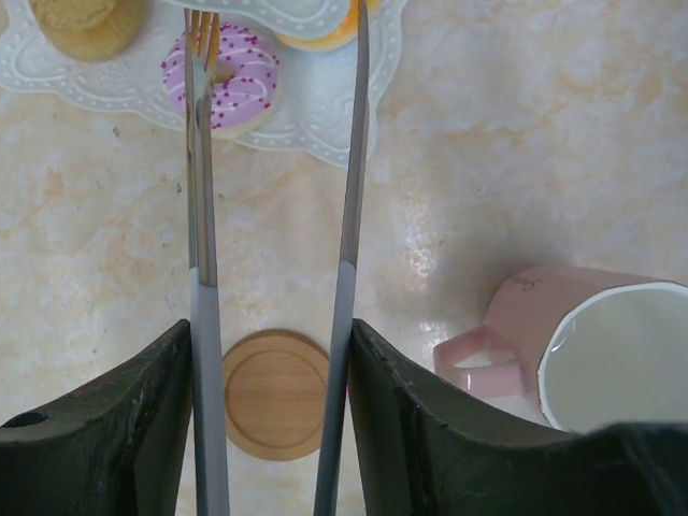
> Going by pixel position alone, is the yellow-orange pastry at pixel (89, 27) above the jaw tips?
Yes.
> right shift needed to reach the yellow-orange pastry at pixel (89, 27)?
No.
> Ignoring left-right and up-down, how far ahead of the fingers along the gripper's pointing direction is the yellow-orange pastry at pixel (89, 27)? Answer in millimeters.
196 mm.
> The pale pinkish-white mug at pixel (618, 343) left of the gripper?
No.
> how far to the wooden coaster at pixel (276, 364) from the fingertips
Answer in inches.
6.7 in.
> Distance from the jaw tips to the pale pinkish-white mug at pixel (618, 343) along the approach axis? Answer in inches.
1.6 in.
